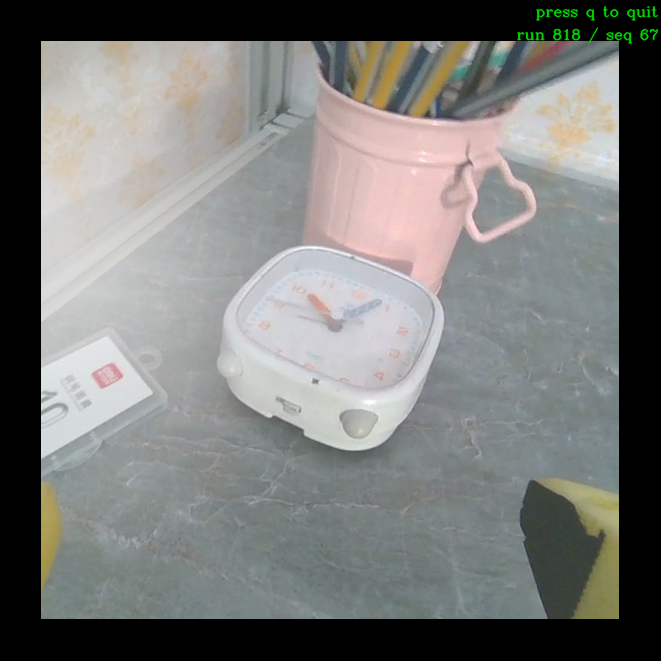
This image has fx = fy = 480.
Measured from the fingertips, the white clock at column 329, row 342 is 4.7 inches away.
